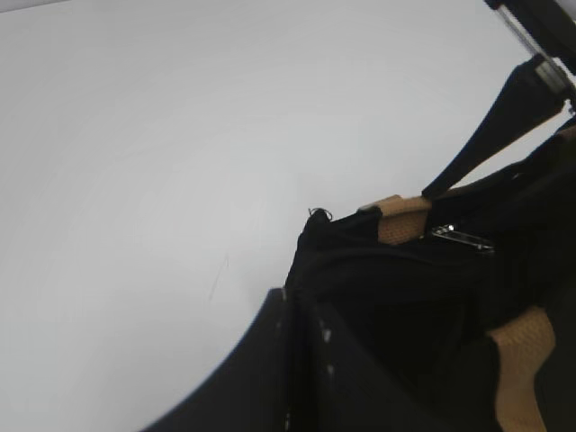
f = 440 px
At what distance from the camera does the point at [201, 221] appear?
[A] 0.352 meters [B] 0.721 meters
[A]

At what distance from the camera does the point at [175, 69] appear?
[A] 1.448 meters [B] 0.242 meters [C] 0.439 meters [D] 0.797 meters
[C]

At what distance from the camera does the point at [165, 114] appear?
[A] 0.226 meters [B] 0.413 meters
[B]

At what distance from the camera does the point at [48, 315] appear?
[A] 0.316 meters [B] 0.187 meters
[A]

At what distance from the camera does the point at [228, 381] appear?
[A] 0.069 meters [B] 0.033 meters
[A]

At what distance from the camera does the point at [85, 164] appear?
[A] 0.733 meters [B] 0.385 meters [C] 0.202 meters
[B]

